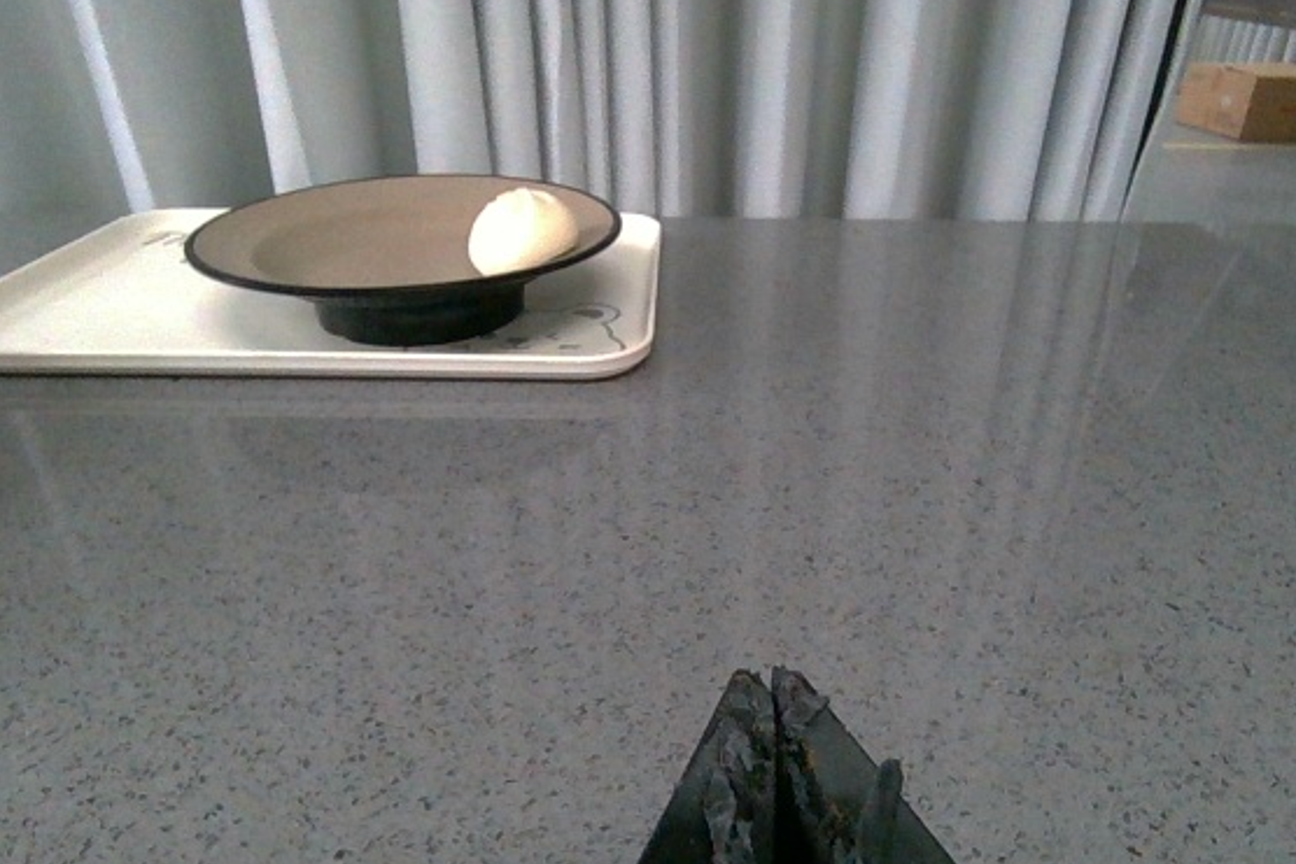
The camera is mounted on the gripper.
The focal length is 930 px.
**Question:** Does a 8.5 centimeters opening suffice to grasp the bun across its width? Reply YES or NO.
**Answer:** YES

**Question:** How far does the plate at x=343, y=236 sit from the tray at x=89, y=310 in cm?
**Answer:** Close to 14.7 centimeters.

